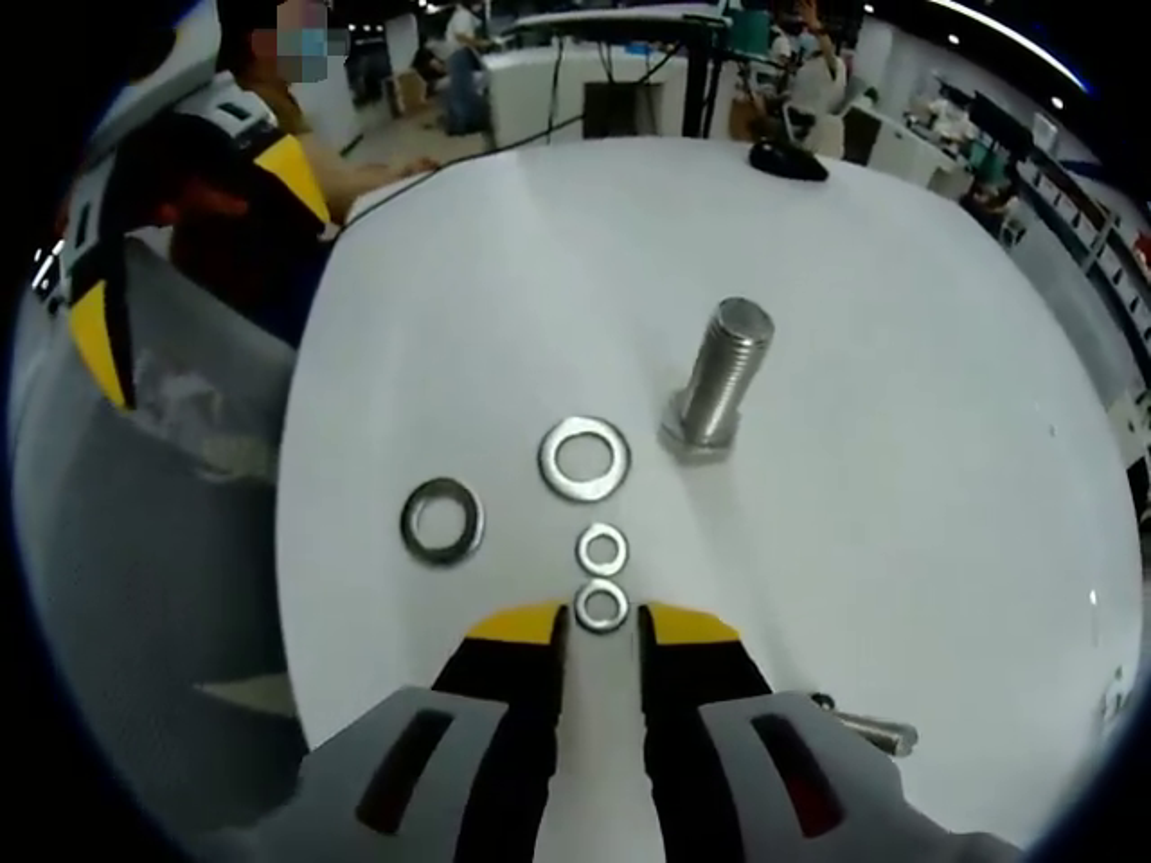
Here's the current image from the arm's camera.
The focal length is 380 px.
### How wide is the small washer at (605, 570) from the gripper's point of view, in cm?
around 1.9 cm

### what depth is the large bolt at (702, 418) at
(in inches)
around 5.1 in

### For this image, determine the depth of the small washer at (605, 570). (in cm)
around 13.0 cm

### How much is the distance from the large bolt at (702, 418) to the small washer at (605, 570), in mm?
around 64 mm

